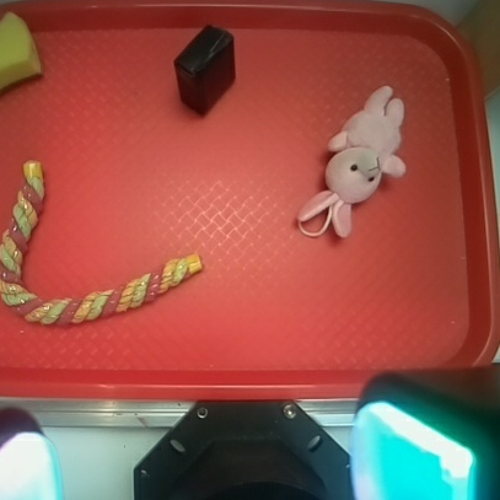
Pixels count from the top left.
What does the black box at (205, 68) measure across? [inches] Answer in a sentence.
It measures about 2.0 in.
how far the tray at (218, 380) from the black box at (205, 68)
[inches] Answer in a sentence.
It's about 8.0 in.
Depth estimate for the tray at (218, 380), please. [inches] Answer in a sentence.
It's roughly 10.8 in from the lens.
